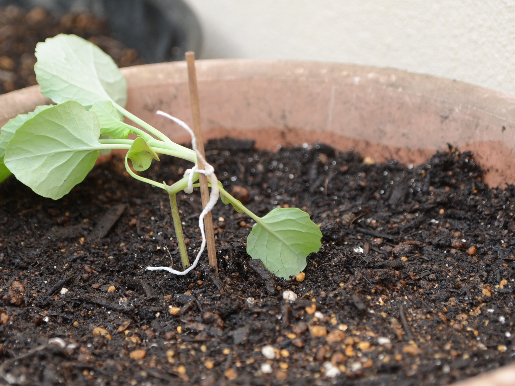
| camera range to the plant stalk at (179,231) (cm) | 41 |
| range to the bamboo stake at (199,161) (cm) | 38 |
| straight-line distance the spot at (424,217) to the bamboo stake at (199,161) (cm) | 17 |
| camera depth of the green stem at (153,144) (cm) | 41 |
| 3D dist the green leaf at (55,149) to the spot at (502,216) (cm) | 27 |
